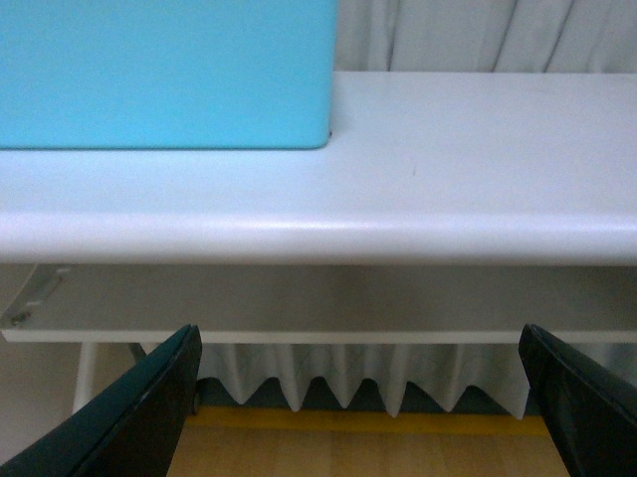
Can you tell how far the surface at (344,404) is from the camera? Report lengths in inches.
34.6
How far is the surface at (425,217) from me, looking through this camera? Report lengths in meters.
0.220
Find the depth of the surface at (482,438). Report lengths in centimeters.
85.0
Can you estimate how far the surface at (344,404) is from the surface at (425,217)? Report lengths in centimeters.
75.5
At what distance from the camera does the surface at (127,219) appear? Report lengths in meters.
0.213
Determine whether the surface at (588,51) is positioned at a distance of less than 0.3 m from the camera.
No
